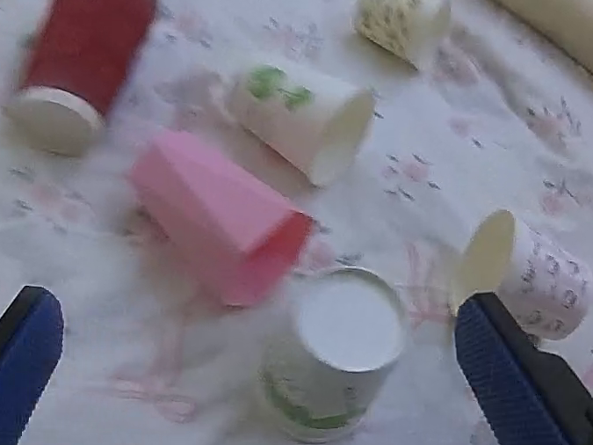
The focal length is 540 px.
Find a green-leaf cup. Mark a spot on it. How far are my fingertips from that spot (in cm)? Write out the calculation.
Where the fingertips would meet: pixel (256, 291), depth ≈ 13.1 cm
Green-leaf cup: pixel (303, 118), depth ≈ 32.6 cm
Ahead = object depth - fingertip depth = 32.6 - 13.1 = 19.5 cm
Right of the fingertips ≈ 2.8 cm
Down from the fingertips ≈ -5.4 cm
Straight-line distance = sqrt(ahead^2 + right^2 + down^2) = sqrt(19.5^2 + 2.8^2 + (-5.4)^2) = 20.4 cm
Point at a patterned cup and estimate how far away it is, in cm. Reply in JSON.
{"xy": [404, 21], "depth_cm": 42.9}
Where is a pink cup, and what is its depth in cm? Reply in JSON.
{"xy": [220, 215], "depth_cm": 27.0}
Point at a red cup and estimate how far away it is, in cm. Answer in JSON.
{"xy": [88, 52], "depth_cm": 33.8}
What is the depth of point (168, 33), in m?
0.437
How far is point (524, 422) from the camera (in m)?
0.077
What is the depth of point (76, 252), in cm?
30.1
